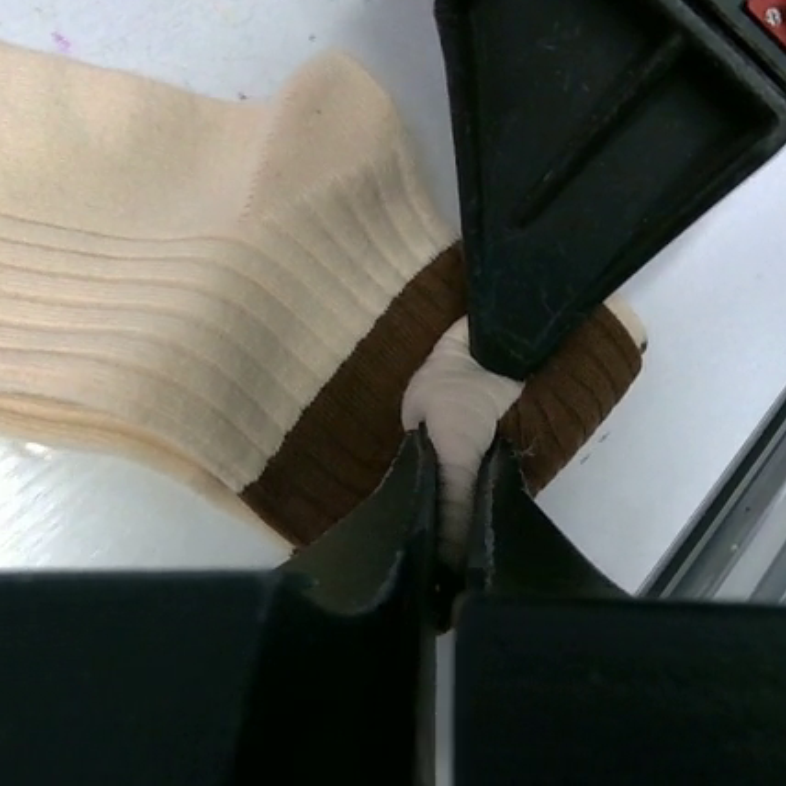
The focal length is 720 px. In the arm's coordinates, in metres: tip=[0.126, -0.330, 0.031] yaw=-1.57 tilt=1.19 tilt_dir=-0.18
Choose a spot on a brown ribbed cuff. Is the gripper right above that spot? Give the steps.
Brown ribbed cuff: pixel (338, 452)
Going straight down, the gripper lands at: (435, 463)
Gap right in the image ~ -0.024 m
Gap up in the image ~ 0.001 m
Image right, in the arm's axes = (cos(yaw), sin(yaw)) = (cos(-1.57), sin(-1.57)) = (0.001, -1.000)
Image up, in the arm's axes = (-sin(yaw), cos(yaw)) = (1.000, 0.001)
Move = gap right * image right + gap up * image up = -0.024 * (0.001, -1.000) + 0.001 * (1.000, 0.001) = (0.001, 0.024) m
Target = tip + move = (0.126, -0.330) + (0.001, 0.024) = (0.127, -0.306) m
Distance to move = sqrt(0.001**2 + 0.024**2) = 0.024 m
Lined up (within 0.02 m)? 0.024 >= 0.02, so no
